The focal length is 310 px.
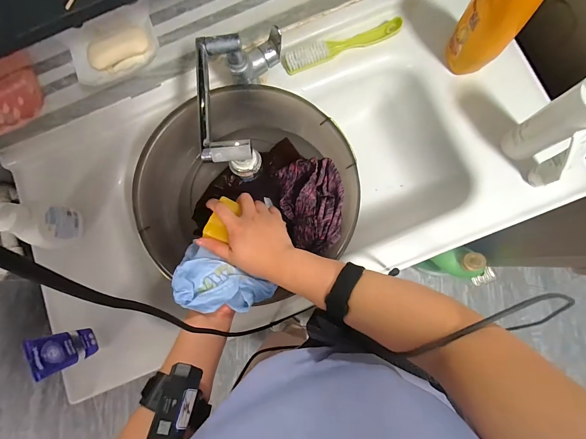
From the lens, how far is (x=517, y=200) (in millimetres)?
543

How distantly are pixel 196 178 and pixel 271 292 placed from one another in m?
0.32

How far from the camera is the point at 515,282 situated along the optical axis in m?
1.30

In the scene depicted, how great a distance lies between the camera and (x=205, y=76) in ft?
1.48

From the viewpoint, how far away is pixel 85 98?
57.4 cm

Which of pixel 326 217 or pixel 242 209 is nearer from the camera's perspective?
pixel 242 209

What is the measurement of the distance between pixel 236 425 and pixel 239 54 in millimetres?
502

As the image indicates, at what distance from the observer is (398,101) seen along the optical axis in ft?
2.14

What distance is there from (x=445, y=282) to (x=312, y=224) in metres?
1.03

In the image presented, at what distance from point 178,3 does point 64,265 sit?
0.48 metres

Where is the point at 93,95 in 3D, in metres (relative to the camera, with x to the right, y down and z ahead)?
(-0.379, -0.235, 0.578)

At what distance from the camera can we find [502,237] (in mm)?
915

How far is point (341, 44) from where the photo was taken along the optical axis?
60.9 centimetres

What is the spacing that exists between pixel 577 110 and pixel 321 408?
49.9cm

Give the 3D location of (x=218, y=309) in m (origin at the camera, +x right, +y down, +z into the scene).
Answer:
(-0.098, 0.118, 0.398)

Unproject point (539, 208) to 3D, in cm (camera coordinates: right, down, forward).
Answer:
(43.0, -1.9, 53.2)

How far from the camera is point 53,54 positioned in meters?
0.48

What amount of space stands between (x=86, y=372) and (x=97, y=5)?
55.9cm

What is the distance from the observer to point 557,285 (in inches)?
49.78

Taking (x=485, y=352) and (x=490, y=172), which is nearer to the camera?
(x=485, y=352)

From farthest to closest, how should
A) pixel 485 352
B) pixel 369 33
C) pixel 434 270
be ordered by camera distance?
pixel 434 270 → pixel 369 33 → pixel 485 352

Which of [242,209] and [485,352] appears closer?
[485,352]

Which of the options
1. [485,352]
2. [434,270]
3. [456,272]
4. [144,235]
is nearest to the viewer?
[485,352]
